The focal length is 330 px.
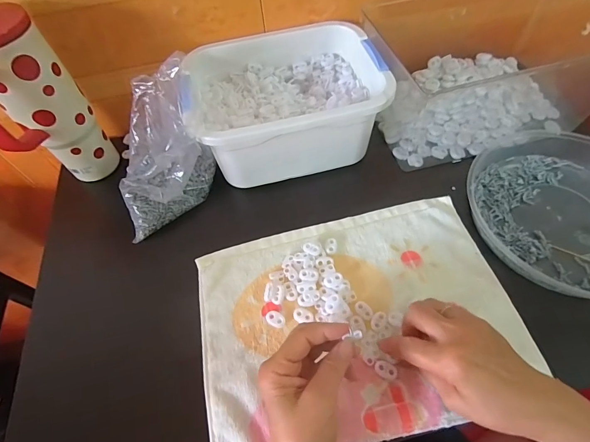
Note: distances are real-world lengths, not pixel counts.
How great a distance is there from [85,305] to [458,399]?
1.414 ft

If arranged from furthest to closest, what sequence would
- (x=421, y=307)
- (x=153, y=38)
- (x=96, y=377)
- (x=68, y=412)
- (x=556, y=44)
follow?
1. (x=556, y=44)
2. (x=153, y=38)
3. (x=96, y=377)
4. (x=68, y=412)
5. (x=421, y=307)

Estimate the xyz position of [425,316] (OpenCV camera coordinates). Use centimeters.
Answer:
(11.9, 8.8, 30.5)

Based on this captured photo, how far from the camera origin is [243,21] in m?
0.458

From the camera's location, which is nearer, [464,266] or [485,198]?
[464,266]

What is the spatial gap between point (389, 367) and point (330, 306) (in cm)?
8.2

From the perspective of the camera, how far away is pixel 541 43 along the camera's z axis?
1.982 ft

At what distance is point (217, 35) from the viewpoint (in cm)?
46.5

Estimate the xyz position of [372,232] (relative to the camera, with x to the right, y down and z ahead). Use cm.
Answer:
(9.8, 1.5, 42.2)

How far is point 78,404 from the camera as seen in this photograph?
15.24 inches

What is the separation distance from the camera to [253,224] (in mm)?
531

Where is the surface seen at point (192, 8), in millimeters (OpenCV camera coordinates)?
(-133, -276, 433)

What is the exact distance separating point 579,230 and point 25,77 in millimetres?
664

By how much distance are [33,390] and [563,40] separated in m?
0.915

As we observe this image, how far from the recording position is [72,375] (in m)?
0.388

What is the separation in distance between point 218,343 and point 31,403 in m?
0.199

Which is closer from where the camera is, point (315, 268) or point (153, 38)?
point (315, 268)

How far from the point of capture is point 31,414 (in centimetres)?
34.2

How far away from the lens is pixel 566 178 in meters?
0.452

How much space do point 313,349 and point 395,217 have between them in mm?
206

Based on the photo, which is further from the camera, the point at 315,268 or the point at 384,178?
the point at 384,178

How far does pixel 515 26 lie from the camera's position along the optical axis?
0.556m

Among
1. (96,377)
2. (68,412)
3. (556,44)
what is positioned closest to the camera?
(68,412)
